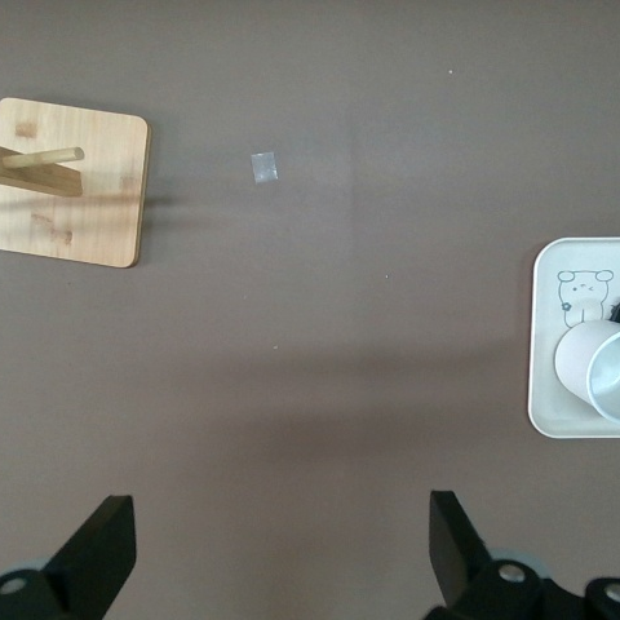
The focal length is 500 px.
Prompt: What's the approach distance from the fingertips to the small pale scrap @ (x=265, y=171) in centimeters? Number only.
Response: 38.4

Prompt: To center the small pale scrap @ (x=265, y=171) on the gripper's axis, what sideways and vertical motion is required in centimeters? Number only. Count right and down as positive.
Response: [-4.5, -18.3]

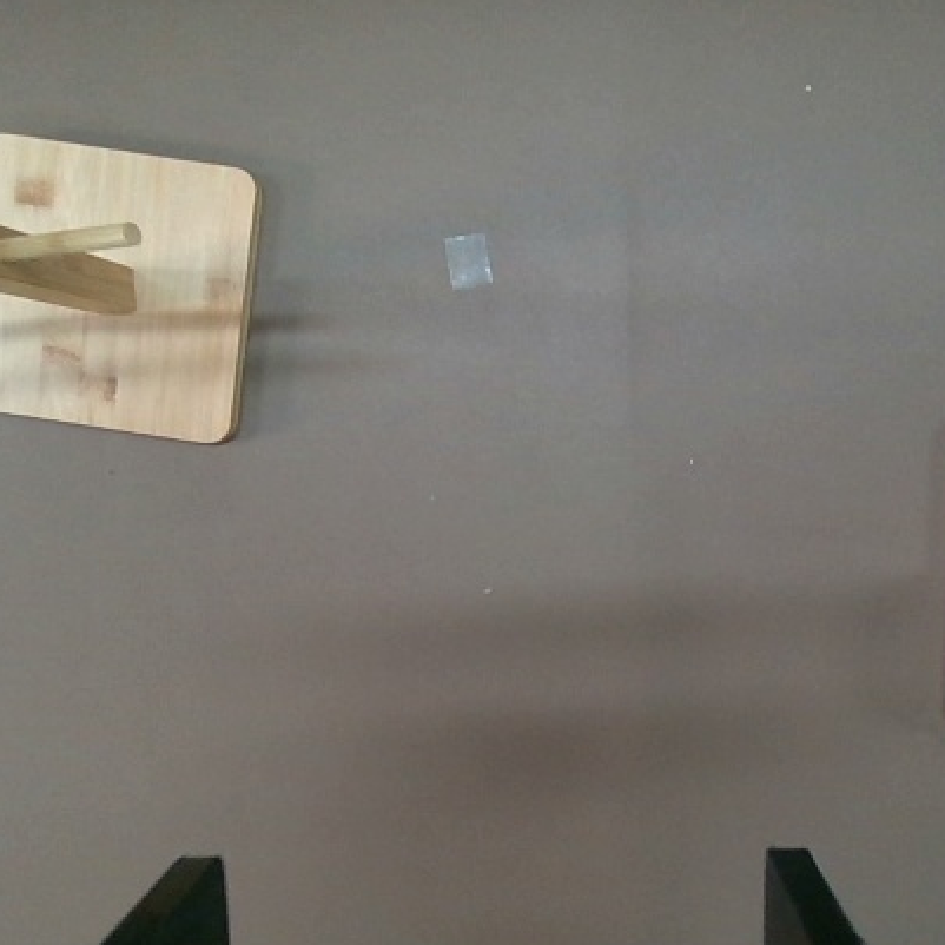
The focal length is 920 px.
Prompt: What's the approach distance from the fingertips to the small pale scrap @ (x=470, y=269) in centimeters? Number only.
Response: 38.4

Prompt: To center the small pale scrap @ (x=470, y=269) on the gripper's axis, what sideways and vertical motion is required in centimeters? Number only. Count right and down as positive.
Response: [-4.2, -18.0]

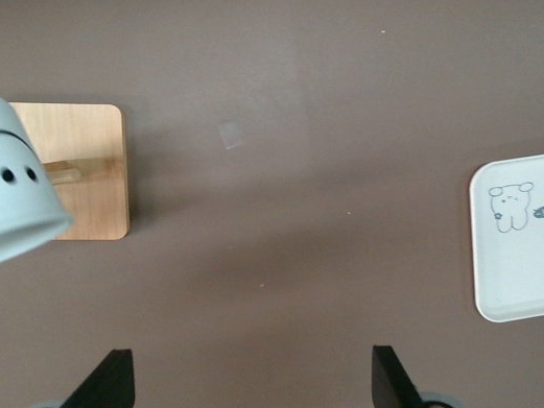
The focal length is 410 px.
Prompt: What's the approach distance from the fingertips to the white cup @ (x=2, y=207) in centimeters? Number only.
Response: 5.6

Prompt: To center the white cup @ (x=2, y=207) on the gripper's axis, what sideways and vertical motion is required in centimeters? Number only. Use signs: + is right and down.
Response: [-14.0, -5.6]

